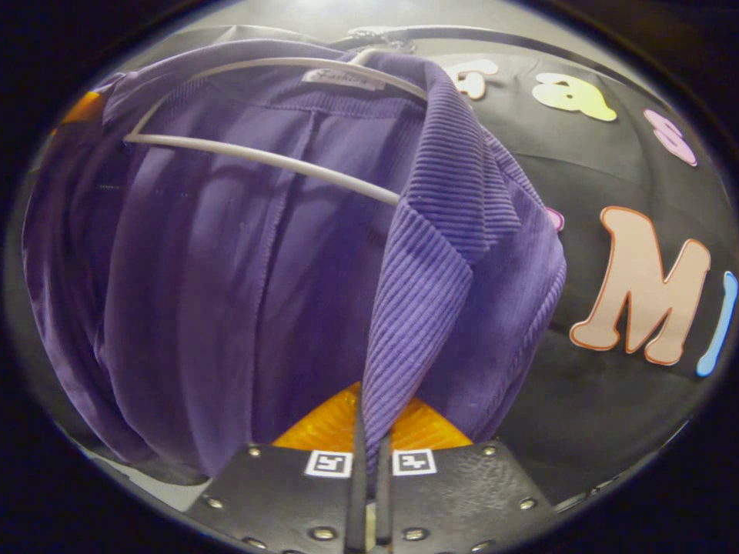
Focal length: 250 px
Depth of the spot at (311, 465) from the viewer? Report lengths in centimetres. 5.4cm, roughly.
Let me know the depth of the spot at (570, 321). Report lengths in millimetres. It's about 335mm away.
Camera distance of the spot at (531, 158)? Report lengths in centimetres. Looks like 38.9cm.
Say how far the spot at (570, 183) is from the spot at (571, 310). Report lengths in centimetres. Roughly 28.5cm.
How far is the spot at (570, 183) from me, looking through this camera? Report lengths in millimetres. The spot at (570, 183) sits about 334mm away.
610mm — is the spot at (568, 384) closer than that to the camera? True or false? True
